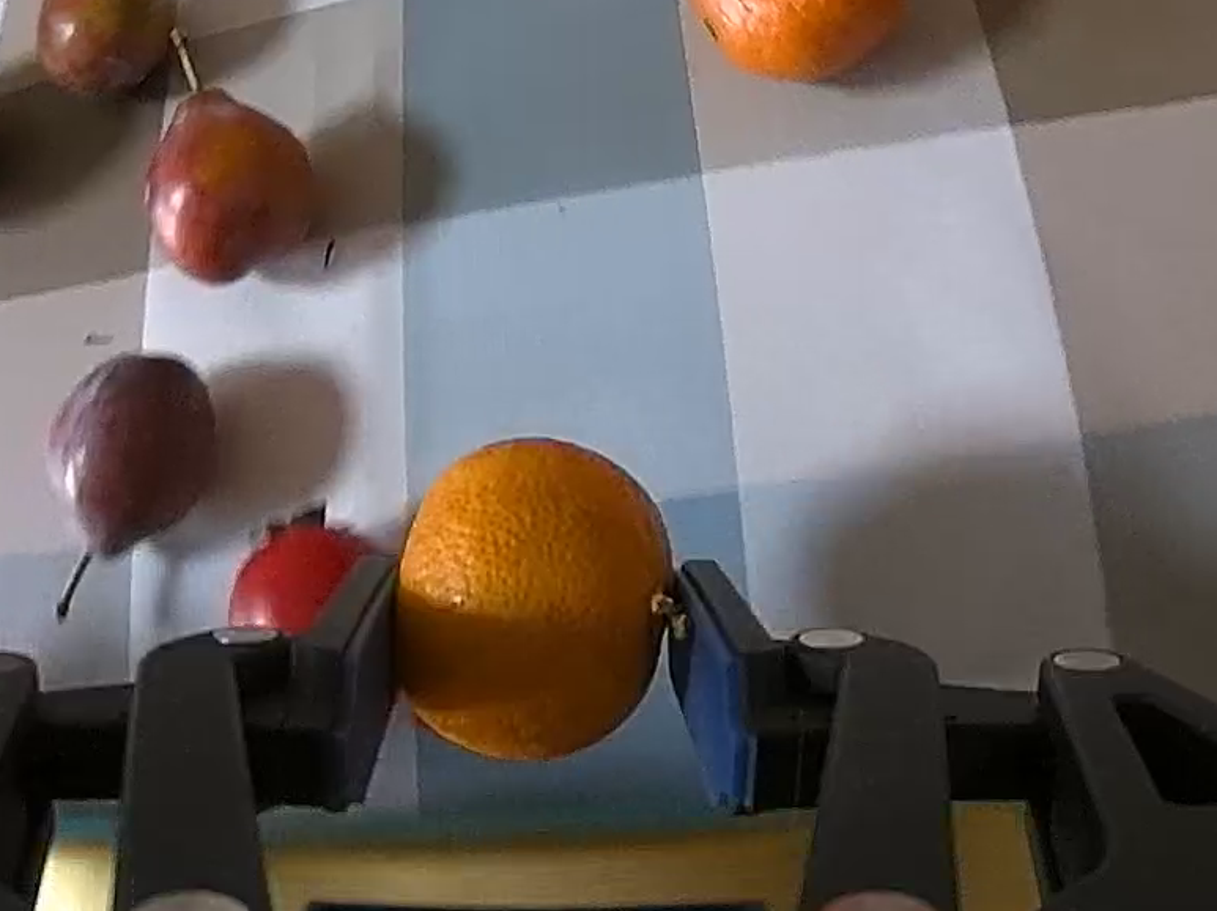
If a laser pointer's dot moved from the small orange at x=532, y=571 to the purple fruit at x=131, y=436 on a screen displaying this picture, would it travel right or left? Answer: Left.
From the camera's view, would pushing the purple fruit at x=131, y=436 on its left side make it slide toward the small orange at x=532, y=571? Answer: Yes.
